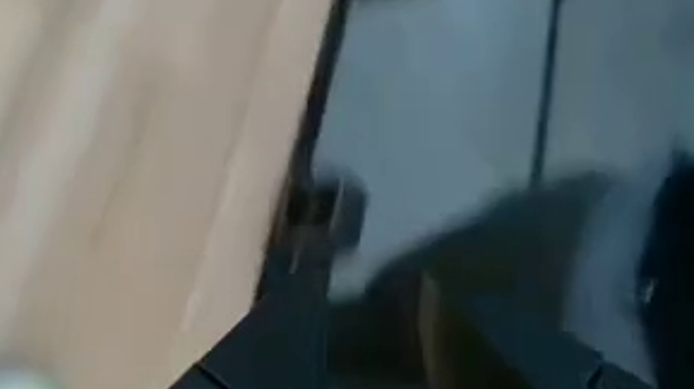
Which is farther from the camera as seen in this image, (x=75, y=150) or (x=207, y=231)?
(x=207, y=231)

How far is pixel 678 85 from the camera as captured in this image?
3724mm

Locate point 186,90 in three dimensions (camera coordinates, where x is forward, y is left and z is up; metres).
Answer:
(0.445, 0.094, 0.061)

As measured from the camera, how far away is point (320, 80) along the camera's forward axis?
536 millimetres

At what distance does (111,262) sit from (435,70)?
193.7cm

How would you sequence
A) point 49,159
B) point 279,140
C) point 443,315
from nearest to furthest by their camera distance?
point 443,315, point 49,159, point 279,140

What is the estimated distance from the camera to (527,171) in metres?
2.59

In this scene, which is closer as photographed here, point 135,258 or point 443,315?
point 443,315

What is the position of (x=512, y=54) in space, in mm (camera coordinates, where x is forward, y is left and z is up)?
(2610, -546, 469)

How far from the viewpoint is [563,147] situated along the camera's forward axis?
9.122 ft

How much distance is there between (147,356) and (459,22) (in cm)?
211.7

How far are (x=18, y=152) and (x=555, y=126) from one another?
255.3 centimetres

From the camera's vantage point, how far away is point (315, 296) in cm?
9.4

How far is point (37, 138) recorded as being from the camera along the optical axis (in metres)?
0.37

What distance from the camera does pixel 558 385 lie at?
7.2 centimetres

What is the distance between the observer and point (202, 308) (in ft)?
1.44

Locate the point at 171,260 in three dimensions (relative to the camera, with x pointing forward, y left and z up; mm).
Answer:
(425, 97, -36)

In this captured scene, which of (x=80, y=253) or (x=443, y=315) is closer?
(x=443, y=315)

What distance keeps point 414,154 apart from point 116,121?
175.0cm

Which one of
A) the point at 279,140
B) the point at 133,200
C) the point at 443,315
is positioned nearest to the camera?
the point at 443,315

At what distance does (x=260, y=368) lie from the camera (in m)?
0.07

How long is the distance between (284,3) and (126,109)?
0.506 feet
